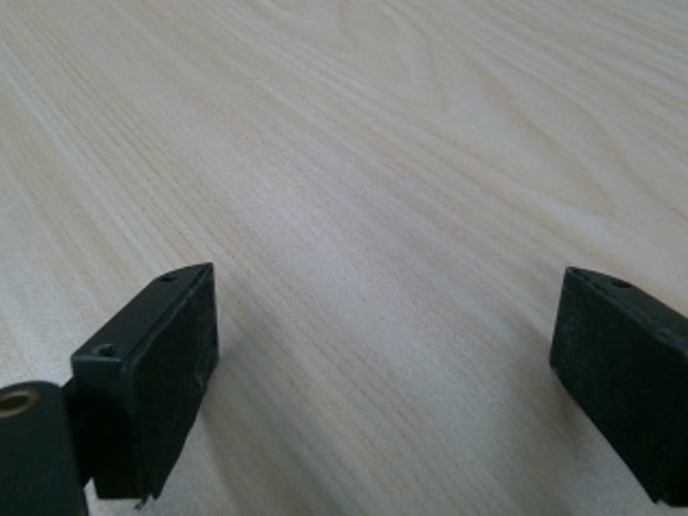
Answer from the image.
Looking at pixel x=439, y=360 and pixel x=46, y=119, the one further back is pixel x=46, y=119.
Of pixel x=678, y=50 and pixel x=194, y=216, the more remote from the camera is pixel x=678, y=50.
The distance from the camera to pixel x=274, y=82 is 149 mm.
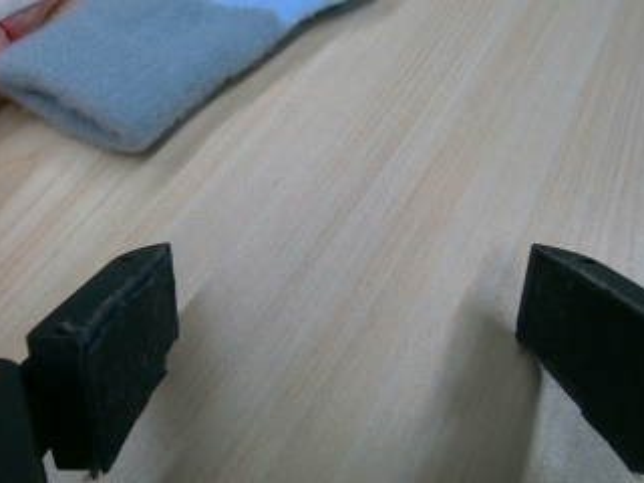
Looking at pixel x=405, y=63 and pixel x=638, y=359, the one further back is pixel x=405, y=63.
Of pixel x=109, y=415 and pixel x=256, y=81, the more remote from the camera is pixel x=256, y=81.
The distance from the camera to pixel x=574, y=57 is 151 mm.
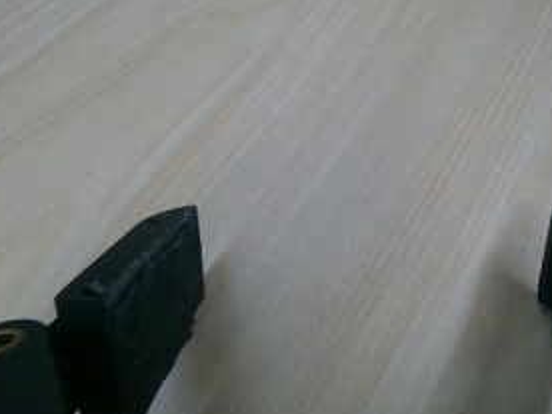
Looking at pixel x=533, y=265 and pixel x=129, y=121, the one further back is pixel x=129, y=121.
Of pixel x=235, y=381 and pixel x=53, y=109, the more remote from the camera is pixel x=53, y=109.
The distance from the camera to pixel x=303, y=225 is 111 mm.
